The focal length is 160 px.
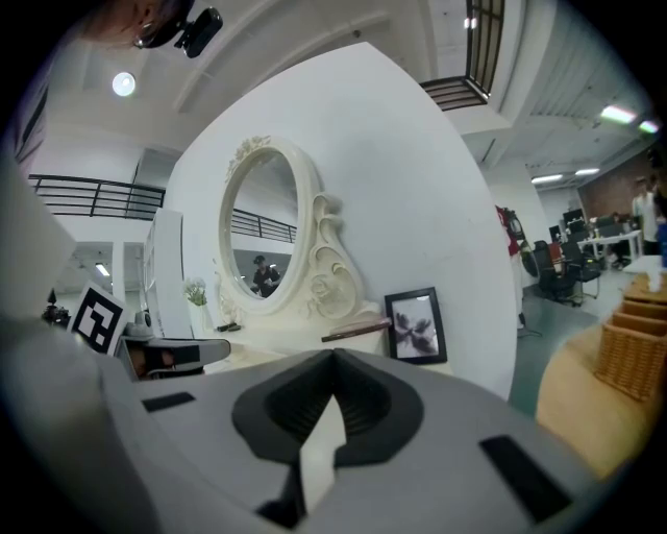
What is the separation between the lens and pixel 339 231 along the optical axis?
1.317 ft

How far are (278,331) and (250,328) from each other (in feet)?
0.603

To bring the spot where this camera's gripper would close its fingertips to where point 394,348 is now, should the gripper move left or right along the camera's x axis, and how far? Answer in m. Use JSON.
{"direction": "right", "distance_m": 0.131}

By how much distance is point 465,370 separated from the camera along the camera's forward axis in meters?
0.251

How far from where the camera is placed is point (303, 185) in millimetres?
387

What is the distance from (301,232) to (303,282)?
130mm

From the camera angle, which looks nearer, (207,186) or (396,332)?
(396,332)

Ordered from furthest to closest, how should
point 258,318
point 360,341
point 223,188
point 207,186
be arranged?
point 207,186 > point 223,188 > point 258,318 > point 360,341

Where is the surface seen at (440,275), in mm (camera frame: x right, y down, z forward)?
(225, 14, 298)

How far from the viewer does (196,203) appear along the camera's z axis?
0.898 m

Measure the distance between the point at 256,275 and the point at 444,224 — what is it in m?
0.590

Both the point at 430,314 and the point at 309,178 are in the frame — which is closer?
the point at 430,314

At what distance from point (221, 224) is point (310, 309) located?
0.570 meters

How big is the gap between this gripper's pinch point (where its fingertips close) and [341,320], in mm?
259

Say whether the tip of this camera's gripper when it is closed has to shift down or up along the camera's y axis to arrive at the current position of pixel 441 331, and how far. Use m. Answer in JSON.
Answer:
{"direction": "down", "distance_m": 0.068}

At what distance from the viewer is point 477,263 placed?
0.855 ft

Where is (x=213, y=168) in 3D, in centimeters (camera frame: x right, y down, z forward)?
(-81.0, -67.3, 78.3)

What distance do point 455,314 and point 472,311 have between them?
0.038m

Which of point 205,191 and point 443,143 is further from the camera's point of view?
point 205,191

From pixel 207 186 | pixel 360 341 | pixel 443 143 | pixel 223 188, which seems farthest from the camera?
pixel 207 186

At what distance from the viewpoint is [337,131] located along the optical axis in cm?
39.7

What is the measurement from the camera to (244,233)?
1.932ft

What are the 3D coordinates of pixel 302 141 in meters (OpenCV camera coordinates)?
(-0.110, -0.441, 0.448)

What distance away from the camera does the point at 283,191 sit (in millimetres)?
472

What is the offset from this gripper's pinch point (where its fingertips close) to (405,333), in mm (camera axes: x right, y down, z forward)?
(154, 79, 188)

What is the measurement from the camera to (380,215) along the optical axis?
0.356 m

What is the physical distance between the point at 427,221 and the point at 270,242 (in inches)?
18.55
